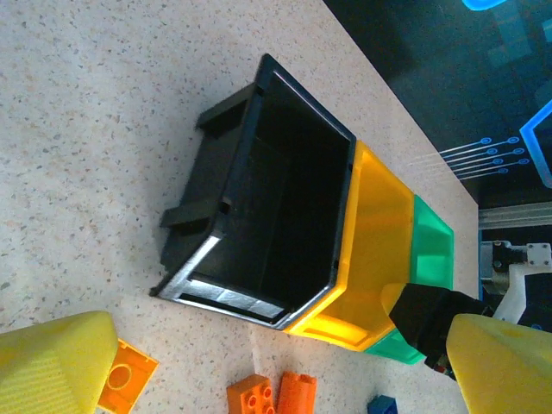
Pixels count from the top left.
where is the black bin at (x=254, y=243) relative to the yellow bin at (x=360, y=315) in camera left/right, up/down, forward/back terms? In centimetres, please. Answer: 10.3 centimeters left / 7.2 centimeters up / 2.2 centimeters back
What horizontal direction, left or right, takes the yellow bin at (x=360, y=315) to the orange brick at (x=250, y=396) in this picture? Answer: Left
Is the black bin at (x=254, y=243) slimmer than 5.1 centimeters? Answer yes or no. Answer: No
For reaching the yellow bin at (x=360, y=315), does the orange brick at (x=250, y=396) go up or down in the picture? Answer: Up
